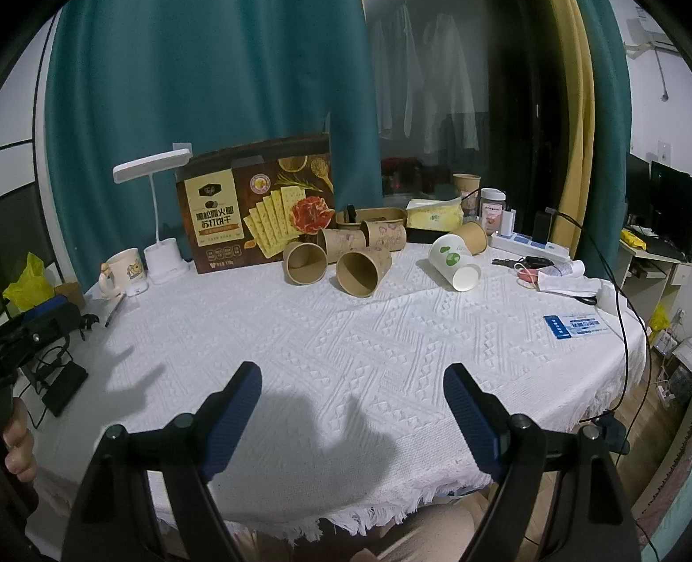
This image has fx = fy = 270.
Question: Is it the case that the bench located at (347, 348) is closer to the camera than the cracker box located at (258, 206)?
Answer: Yep.

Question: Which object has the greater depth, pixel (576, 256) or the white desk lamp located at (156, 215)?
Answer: Pixel (576, 256) is the more distant one.

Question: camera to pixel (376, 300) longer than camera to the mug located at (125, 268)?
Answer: Nope.

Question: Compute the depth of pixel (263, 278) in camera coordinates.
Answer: It's about 51.7cm away.

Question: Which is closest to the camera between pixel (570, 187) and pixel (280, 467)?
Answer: Closer: pixel (280, 467)

